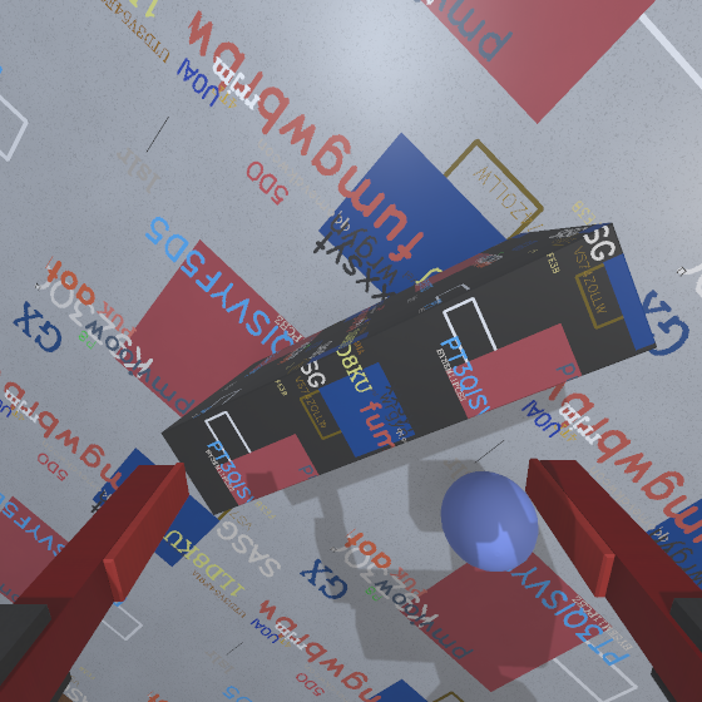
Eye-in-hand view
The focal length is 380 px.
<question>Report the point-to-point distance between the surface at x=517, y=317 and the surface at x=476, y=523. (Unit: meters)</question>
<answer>0.16</answer>
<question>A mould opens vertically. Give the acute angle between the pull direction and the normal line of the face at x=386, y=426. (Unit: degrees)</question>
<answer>0</answer>
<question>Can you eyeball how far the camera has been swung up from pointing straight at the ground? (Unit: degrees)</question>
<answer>18</answer>
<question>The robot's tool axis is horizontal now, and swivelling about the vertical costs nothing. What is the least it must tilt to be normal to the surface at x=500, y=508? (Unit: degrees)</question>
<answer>39</answer>
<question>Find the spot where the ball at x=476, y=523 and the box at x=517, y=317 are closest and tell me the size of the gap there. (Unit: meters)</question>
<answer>0.09</answer>
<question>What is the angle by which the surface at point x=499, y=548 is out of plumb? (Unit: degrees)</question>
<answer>83</answer>
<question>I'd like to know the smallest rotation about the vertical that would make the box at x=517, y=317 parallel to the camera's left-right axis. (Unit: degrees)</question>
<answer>27</answer>
